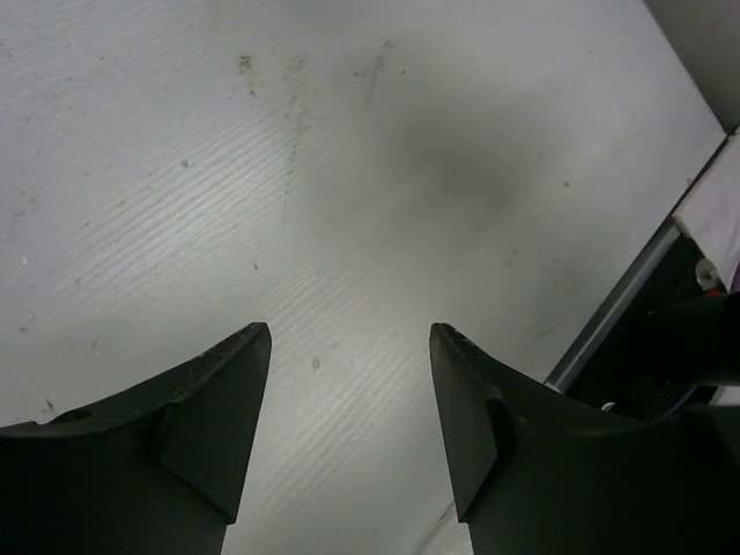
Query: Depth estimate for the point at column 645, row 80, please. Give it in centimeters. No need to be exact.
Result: 40cm
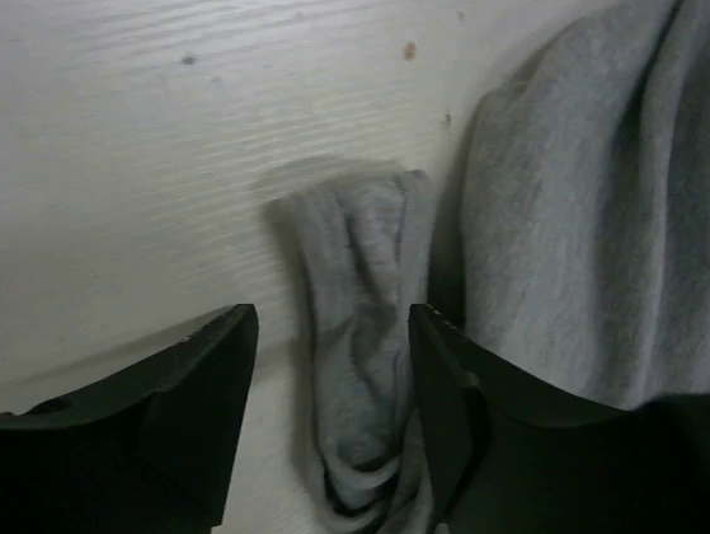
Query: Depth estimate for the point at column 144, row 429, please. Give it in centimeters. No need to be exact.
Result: 7cm
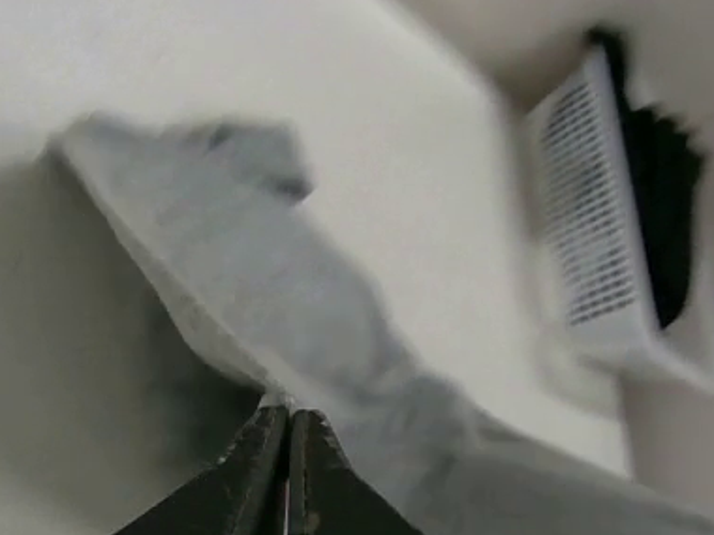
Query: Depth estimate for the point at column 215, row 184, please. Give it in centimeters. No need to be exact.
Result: 42cm
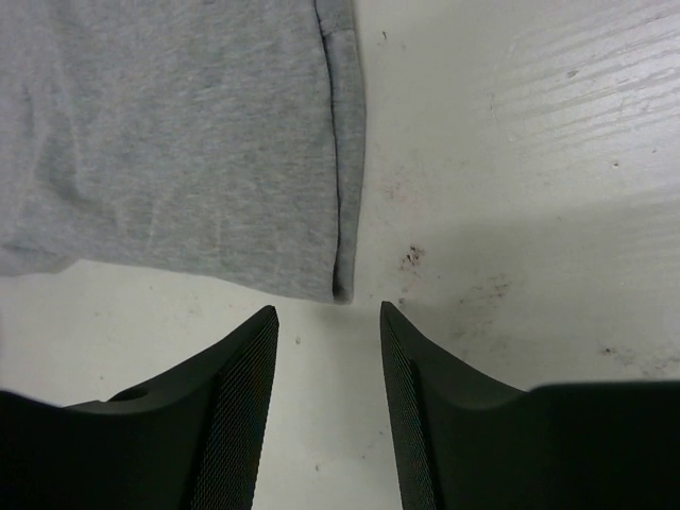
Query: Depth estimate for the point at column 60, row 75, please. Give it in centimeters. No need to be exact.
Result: 26cm
